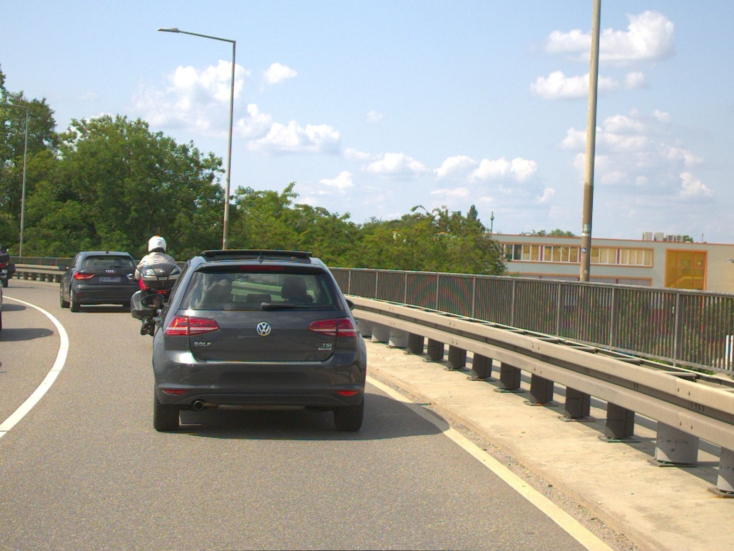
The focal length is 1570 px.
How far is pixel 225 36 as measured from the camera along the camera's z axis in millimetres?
52421

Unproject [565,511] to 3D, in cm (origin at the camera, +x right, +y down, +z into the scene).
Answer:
(119, 140, 943)

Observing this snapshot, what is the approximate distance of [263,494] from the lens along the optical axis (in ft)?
32.6

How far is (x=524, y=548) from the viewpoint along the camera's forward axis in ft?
26.9

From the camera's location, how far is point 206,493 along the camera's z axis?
9.89 m

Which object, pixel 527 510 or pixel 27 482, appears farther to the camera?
pixel 27 482

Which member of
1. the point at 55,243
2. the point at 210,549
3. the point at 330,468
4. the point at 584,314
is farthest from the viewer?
the point at 55,243

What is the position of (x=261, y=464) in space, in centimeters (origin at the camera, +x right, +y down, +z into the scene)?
(-76, 135, 1133)

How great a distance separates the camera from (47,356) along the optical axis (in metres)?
21.8

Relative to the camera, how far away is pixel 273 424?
469 inches

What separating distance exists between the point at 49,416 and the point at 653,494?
6.50 meters

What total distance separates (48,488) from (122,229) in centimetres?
7038

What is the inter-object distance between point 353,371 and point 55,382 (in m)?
6.56

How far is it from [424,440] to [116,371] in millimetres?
7337

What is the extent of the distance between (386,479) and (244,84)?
42892 millimetres

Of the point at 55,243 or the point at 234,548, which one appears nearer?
the point at 234,548

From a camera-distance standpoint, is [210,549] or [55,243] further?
[55,243]

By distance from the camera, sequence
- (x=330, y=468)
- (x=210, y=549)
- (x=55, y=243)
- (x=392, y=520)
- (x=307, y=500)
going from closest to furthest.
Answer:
(x=210, y=549) < (x=392, y=520) < (x=307, y=500) < (x=330, y=468) < (x=55, y=243)

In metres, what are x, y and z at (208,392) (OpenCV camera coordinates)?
(-1.18, 0.86, 11.68)

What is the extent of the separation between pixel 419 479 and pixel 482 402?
4548 millimetres

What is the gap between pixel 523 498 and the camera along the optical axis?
32.3 ft

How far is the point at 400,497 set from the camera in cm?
990

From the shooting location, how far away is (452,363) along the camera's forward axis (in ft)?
63.9
